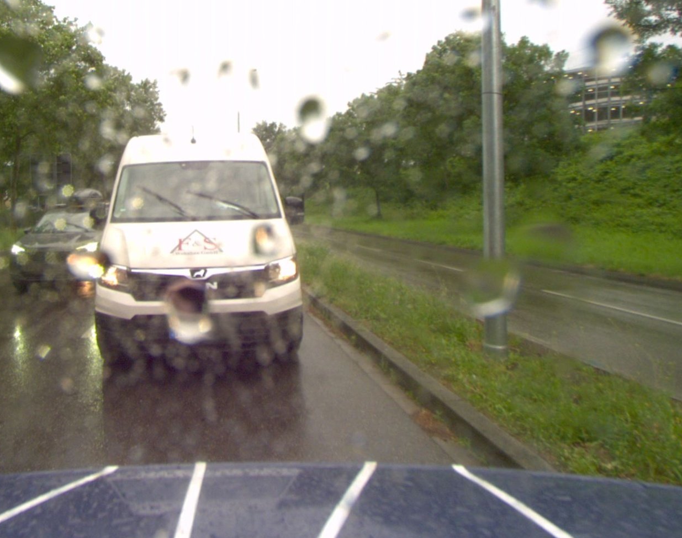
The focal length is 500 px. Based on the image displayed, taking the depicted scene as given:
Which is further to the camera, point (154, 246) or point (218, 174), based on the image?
point (218, 174)

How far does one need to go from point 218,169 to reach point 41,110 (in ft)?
66.8

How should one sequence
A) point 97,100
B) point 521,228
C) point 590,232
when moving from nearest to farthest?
1. point 97,100
2. point 590,232
3. point 521,228

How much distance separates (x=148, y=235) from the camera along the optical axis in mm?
4579

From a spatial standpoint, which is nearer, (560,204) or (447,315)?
(447,315)

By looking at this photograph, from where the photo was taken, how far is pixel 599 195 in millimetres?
28995

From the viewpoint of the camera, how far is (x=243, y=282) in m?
4.27

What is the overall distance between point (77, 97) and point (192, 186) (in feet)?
57.6

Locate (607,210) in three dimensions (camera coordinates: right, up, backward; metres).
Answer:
(11.09, 2.78, -26.33)

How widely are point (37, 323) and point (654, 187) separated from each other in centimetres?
2741

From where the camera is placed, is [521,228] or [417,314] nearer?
[417,314]

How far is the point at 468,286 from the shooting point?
39.1 feet

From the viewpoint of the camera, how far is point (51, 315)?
7.32m

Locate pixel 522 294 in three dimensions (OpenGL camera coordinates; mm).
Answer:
(3254, -441, -11267)

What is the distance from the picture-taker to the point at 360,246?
2221cm

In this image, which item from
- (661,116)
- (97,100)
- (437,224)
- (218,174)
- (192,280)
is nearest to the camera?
(192,280)

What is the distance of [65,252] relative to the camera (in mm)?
8313

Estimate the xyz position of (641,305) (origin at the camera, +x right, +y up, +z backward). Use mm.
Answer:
(6300, -715, -13703)

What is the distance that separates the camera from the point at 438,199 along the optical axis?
4657 centimetres

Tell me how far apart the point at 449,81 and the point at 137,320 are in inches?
919

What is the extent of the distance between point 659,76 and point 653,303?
4856 mm

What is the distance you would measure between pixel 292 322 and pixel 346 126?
35124 millimetres

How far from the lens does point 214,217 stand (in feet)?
20.0
